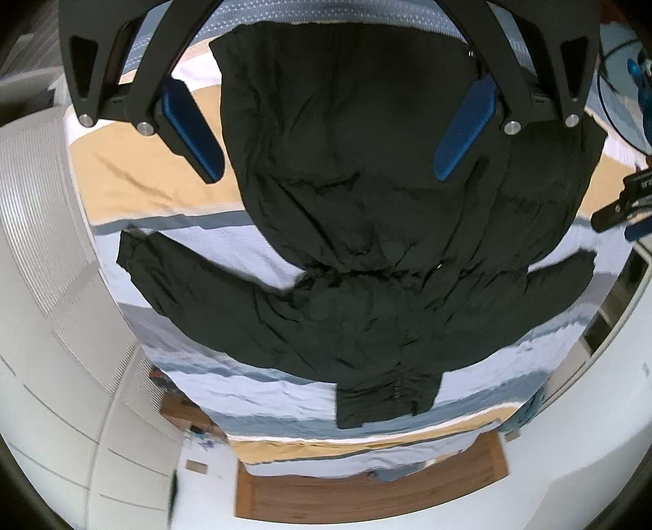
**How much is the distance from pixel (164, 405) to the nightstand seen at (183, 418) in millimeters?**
171 mm

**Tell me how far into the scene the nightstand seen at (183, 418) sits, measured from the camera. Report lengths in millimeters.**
1084 mm

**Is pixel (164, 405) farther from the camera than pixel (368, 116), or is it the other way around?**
pixel (164, 405)

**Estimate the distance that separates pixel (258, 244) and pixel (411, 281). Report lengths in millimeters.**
234 mm

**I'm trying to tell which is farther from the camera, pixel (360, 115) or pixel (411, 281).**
pixel (411, 281)

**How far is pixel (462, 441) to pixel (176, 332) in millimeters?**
1635 mm

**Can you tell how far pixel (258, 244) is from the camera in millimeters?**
360 mm

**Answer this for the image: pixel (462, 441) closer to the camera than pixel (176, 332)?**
no

